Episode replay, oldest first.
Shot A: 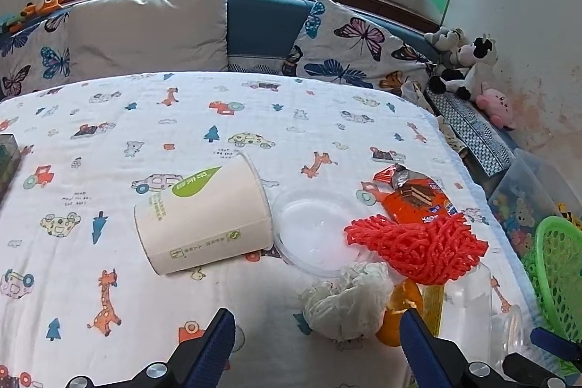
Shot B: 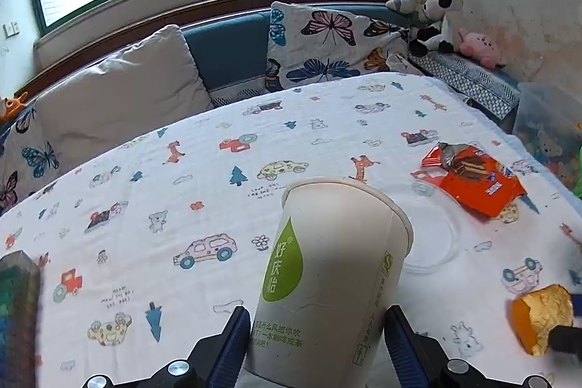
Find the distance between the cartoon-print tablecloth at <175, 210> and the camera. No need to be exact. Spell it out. twenty-six centimetres
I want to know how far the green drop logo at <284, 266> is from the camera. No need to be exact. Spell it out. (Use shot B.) eleven centimetres
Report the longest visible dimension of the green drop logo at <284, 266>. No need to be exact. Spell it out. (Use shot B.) three centimetres
